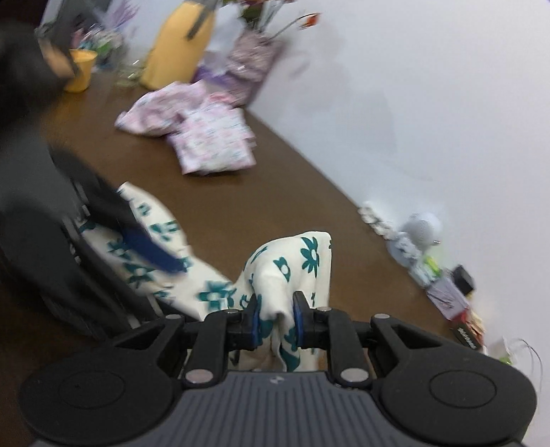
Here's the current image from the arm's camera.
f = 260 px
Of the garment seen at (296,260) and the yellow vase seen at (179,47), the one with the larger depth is the yellow vase.
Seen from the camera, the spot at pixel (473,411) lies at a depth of 33 mm.
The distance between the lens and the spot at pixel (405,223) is 600 mm.
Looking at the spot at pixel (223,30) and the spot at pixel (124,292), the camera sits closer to the spot at pixel (124,292).
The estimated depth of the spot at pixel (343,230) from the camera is 519 mm.
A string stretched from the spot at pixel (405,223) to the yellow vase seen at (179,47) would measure 696 mm.
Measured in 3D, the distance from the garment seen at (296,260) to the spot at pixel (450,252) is 576 mm.
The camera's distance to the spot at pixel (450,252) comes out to 541 mm.
